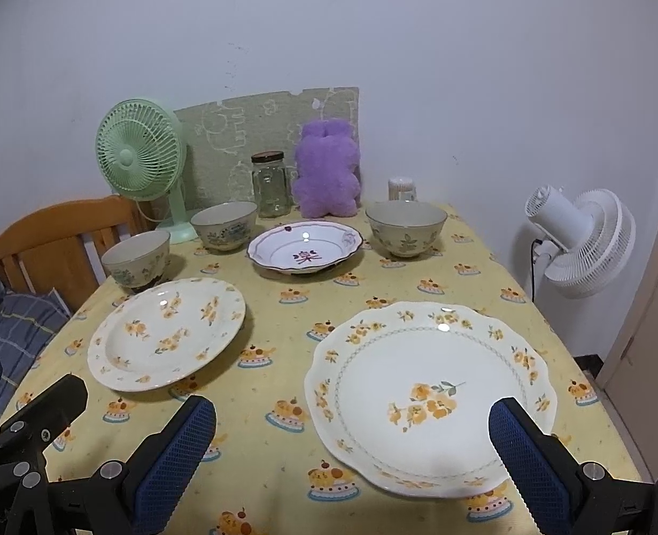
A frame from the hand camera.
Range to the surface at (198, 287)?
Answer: About 42 cm from the camera.
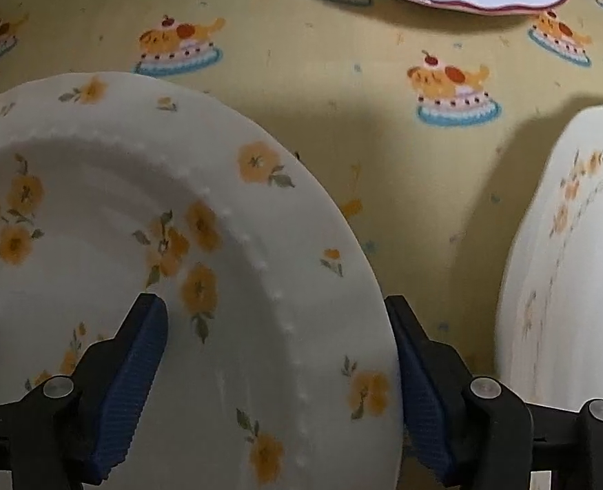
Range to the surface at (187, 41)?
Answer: About 16 cm from the camera.
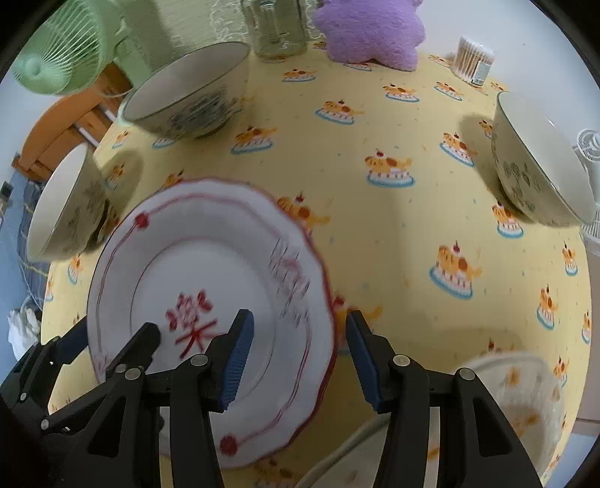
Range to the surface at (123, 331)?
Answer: About 12 cm from the camera.
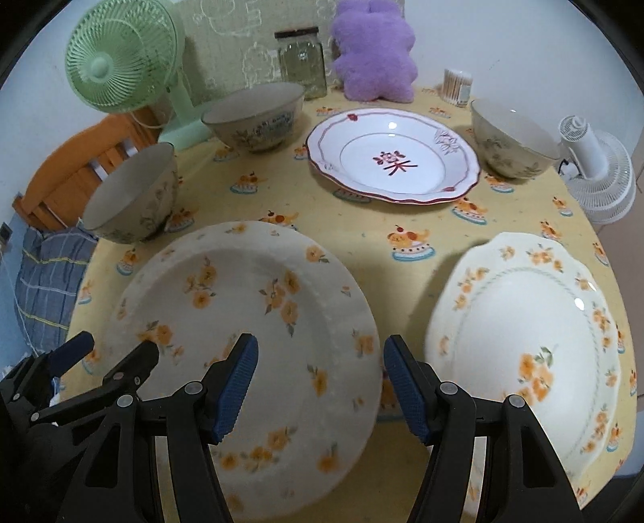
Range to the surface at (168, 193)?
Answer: About 20 cm from the camera.
